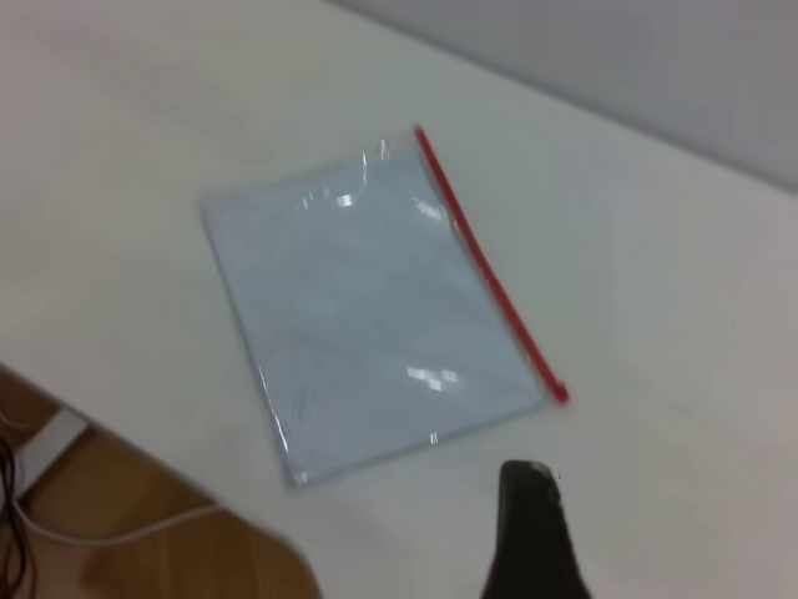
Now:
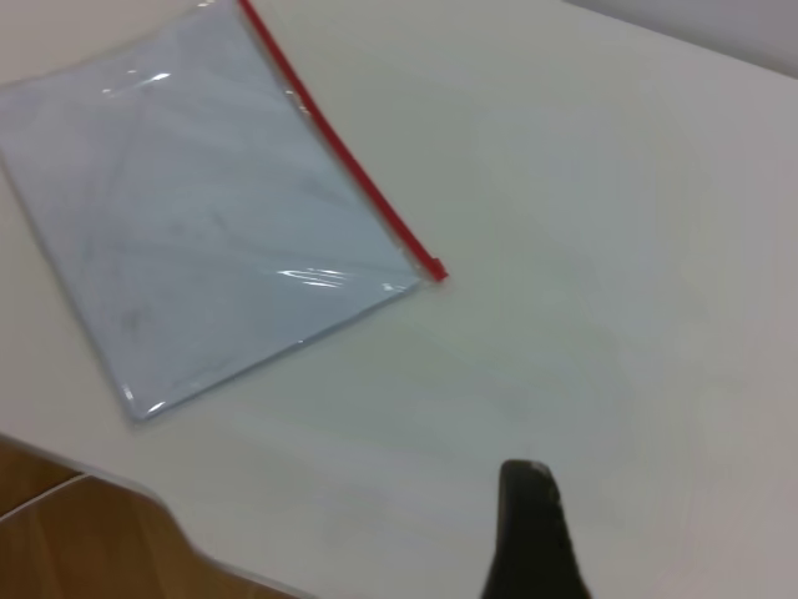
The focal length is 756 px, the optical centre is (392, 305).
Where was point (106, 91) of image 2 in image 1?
[305, 205]
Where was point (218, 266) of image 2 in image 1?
[374, 363]
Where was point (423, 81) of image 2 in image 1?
[568, 222]
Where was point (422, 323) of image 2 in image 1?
[539, 440]
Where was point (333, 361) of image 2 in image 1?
[459, 460]
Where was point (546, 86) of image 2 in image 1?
[681, 238]
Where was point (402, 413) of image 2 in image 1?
hidden
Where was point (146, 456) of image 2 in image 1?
[298, 515]
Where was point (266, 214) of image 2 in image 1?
[418, 323]
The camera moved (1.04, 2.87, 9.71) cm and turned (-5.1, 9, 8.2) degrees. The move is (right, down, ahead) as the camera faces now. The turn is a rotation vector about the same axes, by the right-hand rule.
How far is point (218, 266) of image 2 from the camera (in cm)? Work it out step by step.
In image 1: (374, 363)
Lens distortion: small
Corrected for the turn = (374, 363) rotated by (5.1, -9, -8.2) degrees = (258, 307)
Shift in y = 307 − 266 = 41 px
Pixels from centre = 307 − 305 = 2 px
Depth = (focal length × move down − pixels from centre × move ahead) ÷ shift = (756 × 2.87 − 2 × 9.71) ÷ 41 = (2169.72 − 19.42) ÷ 41 = 2150.3 ÷ 41 = 52.4 cm
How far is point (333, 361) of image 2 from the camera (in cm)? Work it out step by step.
In image 1: (459, 460)
Lens distortion: small
Corrected for the turn = (459, 460) rotated by (5.1, -9, -8.2) degrees = (357, 388)
Shift in y = 388 − 361 = 27 px
Pixels from centre = 388 − 305 = 83 px
Depth = (focal length × move down − pixels from centre × move ahead) ÷ shift = (756 × 2.87 − 83 × 9.71) ÷ 27 = (2169.72 − 805.93) ÷ 27 = 1363.79 ÷ 27 = 50.5 cm
